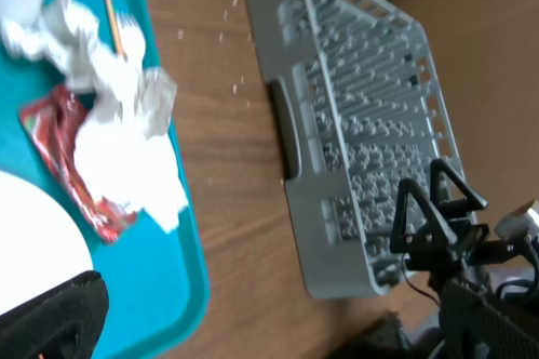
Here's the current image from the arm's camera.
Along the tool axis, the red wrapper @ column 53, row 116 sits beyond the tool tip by 20.4 cm.
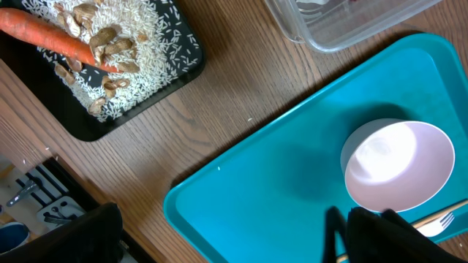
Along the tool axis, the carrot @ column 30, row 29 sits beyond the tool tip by 19.8 cm.
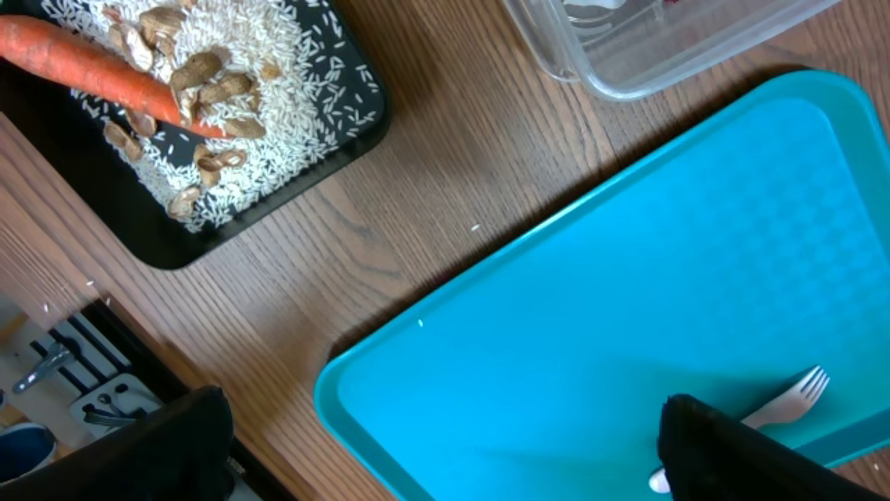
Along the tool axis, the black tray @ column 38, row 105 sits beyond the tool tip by 21.3 cm.
